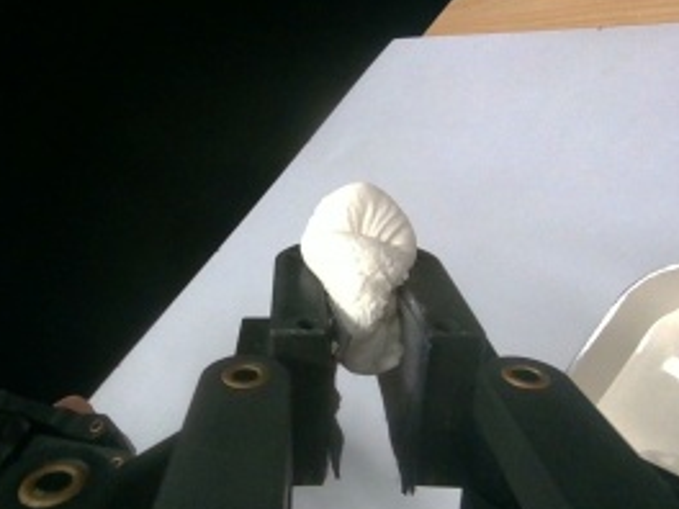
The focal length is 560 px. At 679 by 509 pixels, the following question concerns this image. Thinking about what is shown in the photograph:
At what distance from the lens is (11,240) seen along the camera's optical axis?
0.86m

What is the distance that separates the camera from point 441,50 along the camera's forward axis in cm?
45.5

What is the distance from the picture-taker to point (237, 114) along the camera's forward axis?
39.68 inches

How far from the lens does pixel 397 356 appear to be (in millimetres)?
93

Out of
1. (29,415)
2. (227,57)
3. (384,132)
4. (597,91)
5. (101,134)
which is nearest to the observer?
(29,415)

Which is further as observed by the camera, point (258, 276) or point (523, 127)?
point (258, 276)

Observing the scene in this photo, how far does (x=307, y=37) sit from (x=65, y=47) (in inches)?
16.87

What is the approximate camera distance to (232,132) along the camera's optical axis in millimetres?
1011

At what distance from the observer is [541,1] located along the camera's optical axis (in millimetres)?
447

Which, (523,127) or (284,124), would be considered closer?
(523,127)

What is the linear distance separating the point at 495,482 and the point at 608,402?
17.2 centimetres

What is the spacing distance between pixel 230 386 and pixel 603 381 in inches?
7.63

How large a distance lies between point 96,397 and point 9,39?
2.074 feet

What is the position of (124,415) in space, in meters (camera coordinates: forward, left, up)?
(0.408, 0.162, -0.121)

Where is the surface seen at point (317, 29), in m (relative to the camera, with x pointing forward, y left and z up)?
(1.054, 0.043, 0.424)

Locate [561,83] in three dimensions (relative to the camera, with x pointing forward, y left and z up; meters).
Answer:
(0.348, -0.133, 0.103)

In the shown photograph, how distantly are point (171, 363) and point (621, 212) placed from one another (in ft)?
1.02

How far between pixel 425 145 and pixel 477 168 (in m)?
0.06

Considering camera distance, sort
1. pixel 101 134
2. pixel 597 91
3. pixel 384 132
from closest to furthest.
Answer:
pixel 597 91
pixel 384 132
pixel 101 134

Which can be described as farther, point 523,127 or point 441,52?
point 441,52

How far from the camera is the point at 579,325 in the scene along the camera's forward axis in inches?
9.77

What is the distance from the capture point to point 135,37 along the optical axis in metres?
0.88

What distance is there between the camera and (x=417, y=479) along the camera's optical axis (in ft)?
0.28
